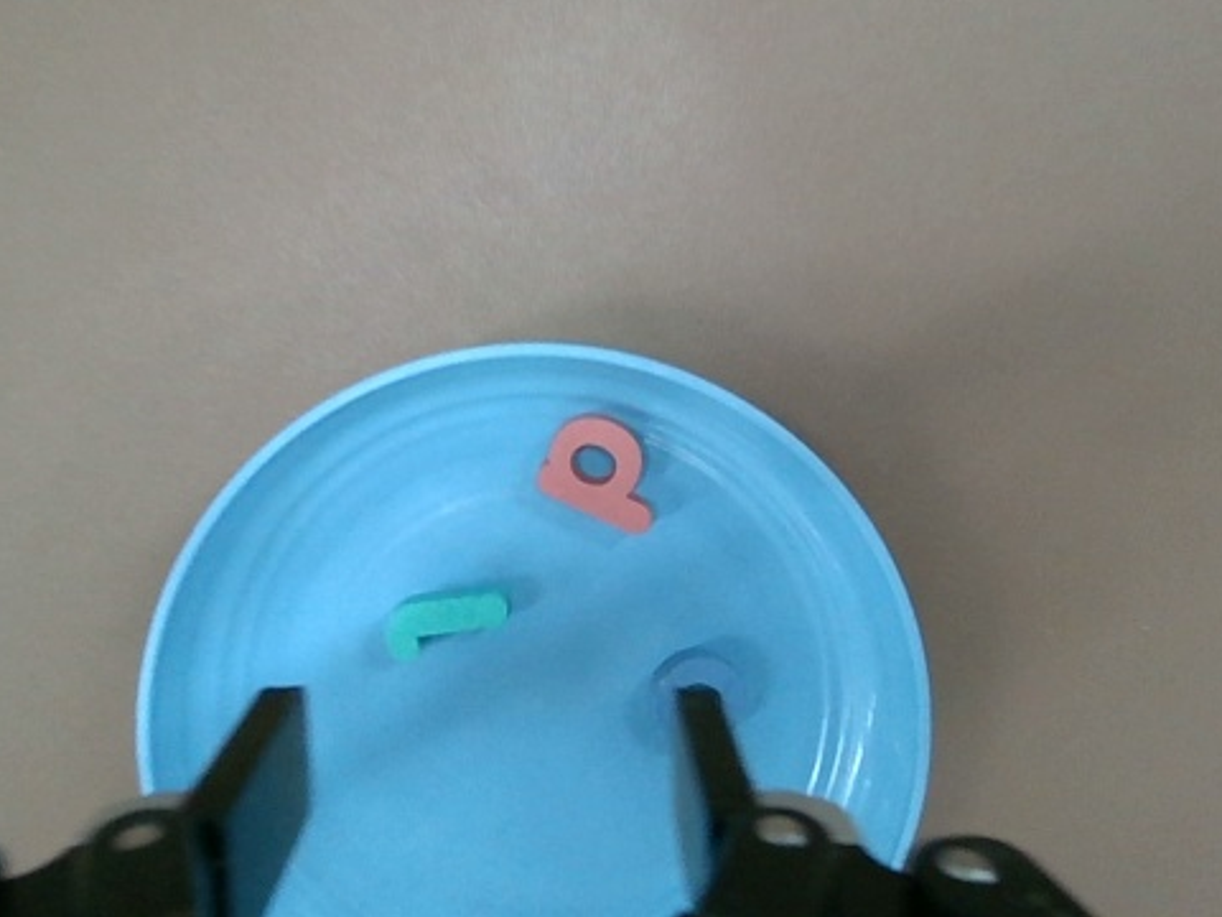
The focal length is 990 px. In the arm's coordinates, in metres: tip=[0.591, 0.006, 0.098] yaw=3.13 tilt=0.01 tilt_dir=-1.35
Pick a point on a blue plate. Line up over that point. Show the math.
Blue plate: pixel (495, 767)
Where the gripper would land: (512, 569)
Offset right in the picture: about -0.005 m
Offset up in the picture: about -0.053 m
Picture right, in the arm's axes = (cos(yaw), sin(yaw)) = (cos(3.13), sin(3.13)) = (-1.000, 0.012)
Picture up, in the arm's axes = (-sin(yaw), cos(yaw)) = (-0.012, -1.000)
Move = offset right * picture right + offset up * picture up = -0.005 * (-1.000, 0.012) + (-0.053) * (-0.012, -1.000) = (0.006, 0.053) m
Target = tip + move = (0.591, 0.006) + (0.006, 0.053) = (0.597, 0.059) m
Length of the move = sqrt(0.006^2 + 0.053^2) = 0.053 m
Lined up before the move (within 0.02 m)? 0.053 >= 0.02, so no
